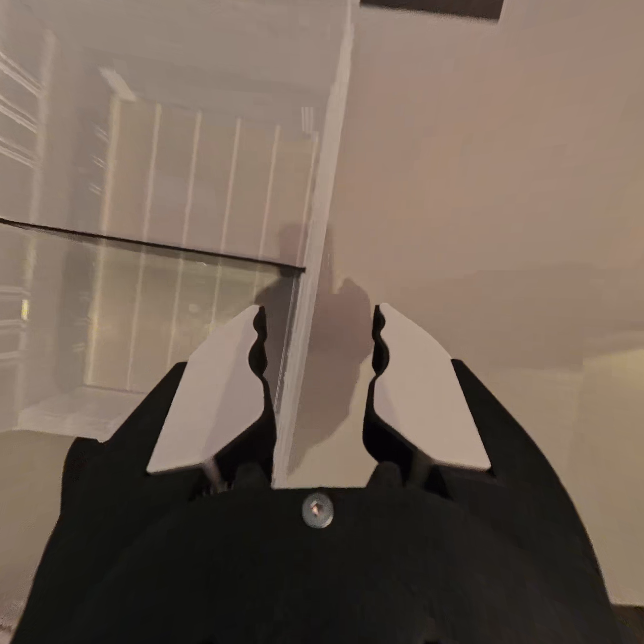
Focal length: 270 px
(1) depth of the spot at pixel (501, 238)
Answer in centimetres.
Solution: 25.2 cm.
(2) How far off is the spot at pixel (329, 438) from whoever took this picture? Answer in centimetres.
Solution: 26.2 cm.
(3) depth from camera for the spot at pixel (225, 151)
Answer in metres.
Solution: 0.238 m.
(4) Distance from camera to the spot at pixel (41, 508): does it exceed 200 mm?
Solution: Yes.
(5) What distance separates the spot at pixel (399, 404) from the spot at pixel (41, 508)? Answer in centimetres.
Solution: 37.8 cm.
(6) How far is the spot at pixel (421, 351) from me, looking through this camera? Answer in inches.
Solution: 3.8 in.
